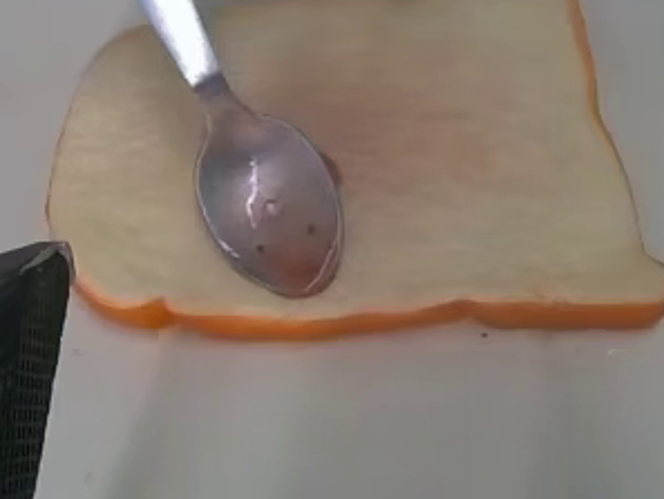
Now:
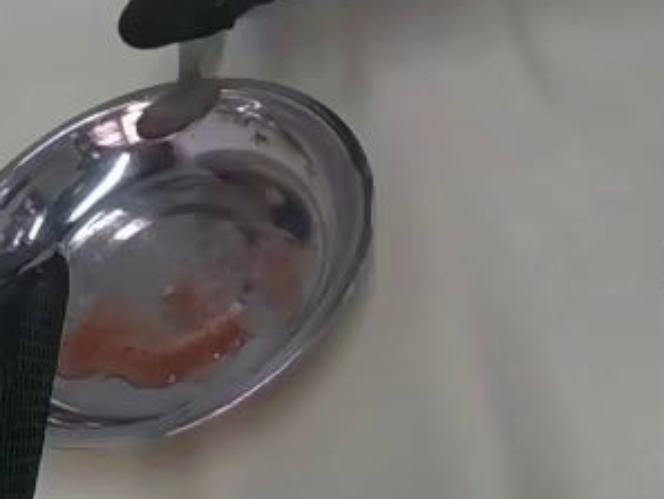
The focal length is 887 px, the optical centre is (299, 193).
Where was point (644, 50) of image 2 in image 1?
out of view
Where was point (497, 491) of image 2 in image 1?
out of view
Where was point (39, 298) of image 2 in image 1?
on the gripper
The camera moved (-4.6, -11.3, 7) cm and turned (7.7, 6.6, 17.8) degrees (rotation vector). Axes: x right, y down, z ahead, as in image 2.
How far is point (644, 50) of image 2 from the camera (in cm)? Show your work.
Same point in image 1: out of view, so can't triangulate
Estimated depth ≈ 29.4 cm
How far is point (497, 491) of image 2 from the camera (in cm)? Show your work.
Same point in image 1: out of view, so can't triangulate
Estimated depth ≈ 20.6 cm
